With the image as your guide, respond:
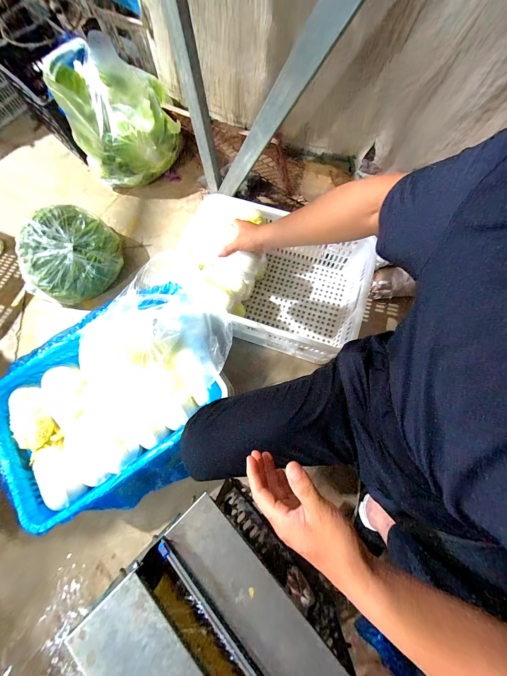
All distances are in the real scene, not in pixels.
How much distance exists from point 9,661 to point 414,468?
115.1cm

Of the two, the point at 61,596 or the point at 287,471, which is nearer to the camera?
the point at 287,471

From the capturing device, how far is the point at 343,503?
73.3 centimetres

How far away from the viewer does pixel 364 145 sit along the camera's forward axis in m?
0.72

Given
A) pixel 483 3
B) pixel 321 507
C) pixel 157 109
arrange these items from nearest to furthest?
pixel 321 507 < pixel 483 3 < pixel 157 109

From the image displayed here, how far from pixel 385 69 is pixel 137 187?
96.2 centimetres

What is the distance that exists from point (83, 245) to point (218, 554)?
1.00 meters

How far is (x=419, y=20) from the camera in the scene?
48.7cm

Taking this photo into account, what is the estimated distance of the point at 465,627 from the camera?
23.2 cm

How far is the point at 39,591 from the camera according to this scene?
0.71 m

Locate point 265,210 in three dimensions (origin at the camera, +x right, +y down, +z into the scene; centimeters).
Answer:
(4.0, -42.3, 78.5)

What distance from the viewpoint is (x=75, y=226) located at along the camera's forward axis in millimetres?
848

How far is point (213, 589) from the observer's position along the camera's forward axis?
394 millimetres

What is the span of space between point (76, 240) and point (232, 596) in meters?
1.08

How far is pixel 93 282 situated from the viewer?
0.89m

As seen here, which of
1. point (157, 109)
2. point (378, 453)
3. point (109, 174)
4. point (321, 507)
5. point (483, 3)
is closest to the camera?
point (321, 507)

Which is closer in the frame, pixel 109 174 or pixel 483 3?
pixel 483 3

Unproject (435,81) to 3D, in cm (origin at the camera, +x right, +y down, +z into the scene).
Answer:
(40.8, -57.4, 53.1)

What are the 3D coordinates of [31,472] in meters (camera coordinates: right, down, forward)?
(-0.599, 0.364, 0.639)

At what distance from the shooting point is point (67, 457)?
0.65m

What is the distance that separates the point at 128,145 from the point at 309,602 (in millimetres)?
1396

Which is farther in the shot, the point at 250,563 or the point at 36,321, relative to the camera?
the point at 36,321

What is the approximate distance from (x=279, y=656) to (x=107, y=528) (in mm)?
648
